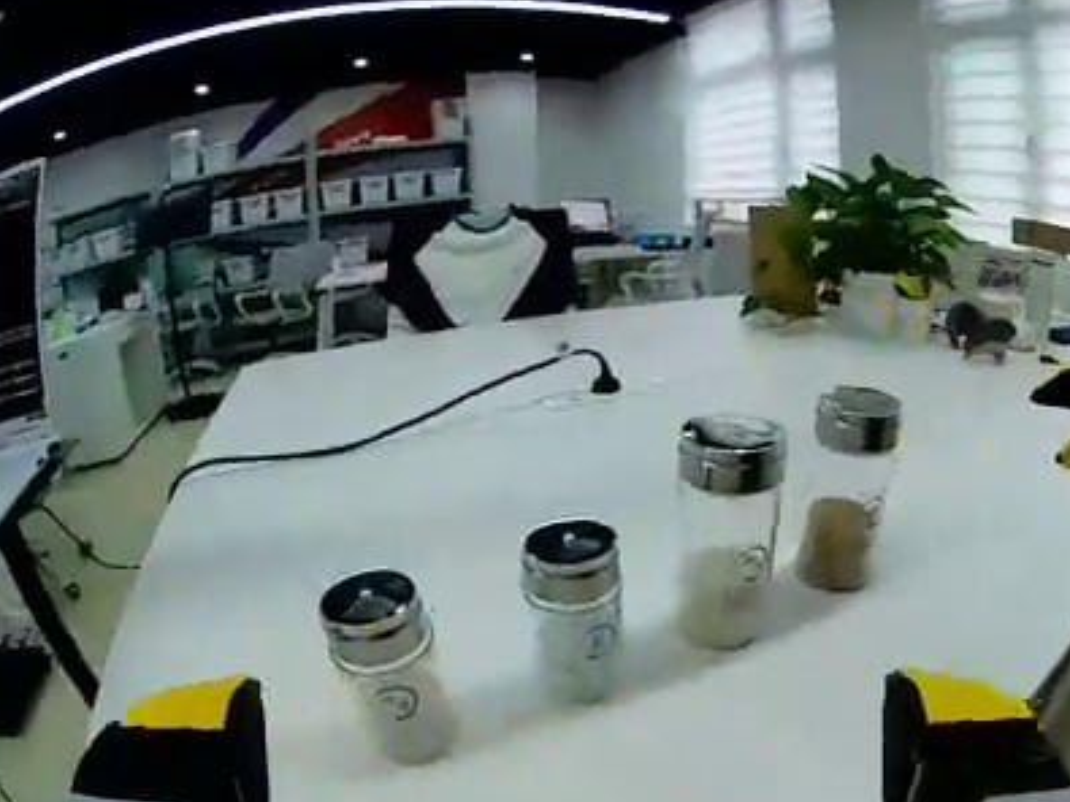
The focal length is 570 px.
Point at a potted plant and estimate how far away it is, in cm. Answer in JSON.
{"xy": [876, 234], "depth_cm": 92.5}
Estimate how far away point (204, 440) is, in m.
0.637
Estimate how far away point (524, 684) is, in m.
0.279
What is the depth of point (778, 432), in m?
0.268
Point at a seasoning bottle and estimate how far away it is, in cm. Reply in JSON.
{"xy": [732, 453], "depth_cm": 25.5}
